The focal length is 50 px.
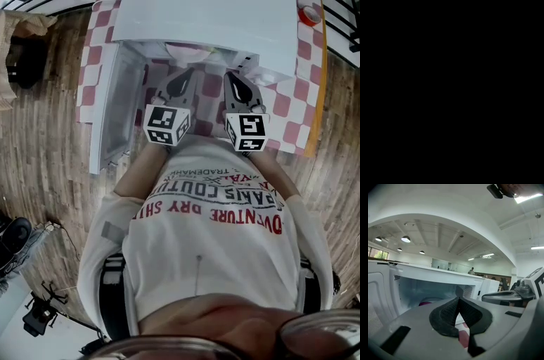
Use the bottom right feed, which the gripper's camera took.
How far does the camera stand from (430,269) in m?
0.136

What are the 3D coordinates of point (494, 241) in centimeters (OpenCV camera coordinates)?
(132.2, -108.0, 139.5)

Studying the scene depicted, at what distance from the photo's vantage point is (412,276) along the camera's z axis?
0.387 ft

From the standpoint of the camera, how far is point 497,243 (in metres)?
1.477

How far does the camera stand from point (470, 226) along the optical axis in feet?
3.547

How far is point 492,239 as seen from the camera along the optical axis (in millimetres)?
1355

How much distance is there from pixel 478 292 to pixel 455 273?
145 mm

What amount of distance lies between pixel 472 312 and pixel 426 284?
392mm

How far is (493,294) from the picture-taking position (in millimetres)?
127

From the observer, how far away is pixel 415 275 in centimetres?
12.1

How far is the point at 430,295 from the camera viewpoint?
1.183 ft

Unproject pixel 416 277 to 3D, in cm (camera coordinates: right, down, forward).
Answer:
(-10.7, 1.5, 12.3)

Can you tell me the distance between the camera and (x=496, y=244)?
1440 millimetres

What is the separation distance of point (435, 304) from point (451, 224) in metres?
1.633

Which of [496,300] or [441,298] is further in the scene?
[441,298]

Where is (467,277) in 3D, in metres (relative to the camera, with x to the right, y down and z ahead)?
(0.041, 0.018, 0.184)

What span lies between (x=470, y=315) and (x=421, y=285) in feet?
1.323

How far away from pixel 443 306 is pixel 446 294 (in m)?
0.365

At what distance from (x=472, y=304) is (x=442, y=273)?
112 mm

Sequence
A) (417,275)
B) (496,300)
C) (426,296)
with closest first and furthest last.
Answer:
(496,300) → (417,275) → (426,296)

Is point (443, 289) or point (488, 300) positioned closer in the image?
point (488, 300)

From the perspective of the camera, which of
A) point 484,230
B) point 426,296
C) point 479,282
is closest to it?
point 479,282

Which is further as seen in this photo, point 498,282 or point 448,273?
point 498,282
